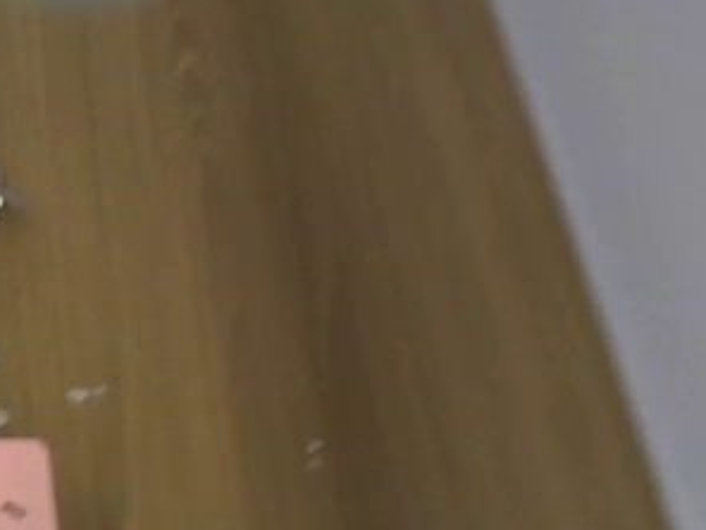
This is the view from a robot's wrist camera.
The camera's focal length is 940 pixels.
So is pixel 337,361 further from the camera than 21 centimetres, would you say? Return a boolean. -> True
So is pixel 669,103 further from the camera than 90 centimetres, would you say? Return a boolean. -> False
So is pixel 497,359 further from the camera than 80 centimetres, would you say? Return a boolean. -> False
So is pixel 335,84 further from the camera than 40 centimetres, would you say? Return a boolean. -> True
